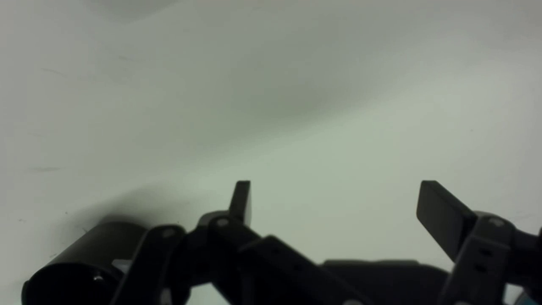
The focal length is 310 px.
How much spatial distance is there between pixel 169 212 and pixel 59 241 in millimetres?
142

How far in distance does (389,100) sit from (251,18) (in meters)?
0.15

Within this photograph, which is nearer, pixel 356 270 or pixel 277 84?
pixel 356 270

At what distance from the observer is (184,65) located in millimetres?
295

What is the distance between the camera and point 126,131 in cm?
31.8

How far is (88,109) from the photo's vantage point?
0.32 metres

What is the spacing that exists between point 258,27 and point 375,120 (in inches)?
5.46

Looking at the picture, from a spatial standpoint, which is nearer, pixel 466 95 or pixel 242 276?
pixel 242 276

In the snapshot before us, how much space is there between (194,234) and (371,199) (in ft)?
0.79

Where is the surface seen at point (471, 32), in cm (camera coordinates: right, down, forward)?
(17.2, -10.5, 26.8)

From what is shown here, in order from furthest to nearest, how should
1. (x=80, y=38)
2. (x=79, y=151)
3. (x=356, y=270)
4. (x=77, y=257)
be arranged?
(x=79, y=151), (x=80, y=38), (x=77, y=257), (x=356, y=270)

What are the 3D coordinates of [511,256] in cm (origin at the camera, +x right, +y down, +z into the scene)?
(7.1, 3.0, 9.2)

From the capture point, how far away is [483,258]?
0.09 metres

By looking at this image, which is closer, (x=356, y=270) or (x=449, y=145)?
(x=356, y=270)

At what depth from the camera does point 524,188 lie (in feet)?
1.00

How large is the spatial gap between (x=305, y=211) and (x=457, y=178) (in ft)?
0.50

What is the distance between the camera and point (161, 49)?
293 millimetres

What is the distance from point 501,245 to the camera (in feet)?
0.31

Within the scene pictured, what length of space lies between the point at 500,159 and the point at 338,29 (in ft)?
0.65

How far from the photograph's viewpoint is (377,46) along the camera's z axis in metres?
0.28

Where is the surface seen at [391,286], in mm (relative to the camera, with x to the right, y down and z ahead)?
(34, 37, 87)

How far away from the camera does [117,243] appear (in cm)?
29.7

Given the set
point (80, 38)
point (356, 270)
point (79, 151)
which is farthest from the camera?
point (79, 151)
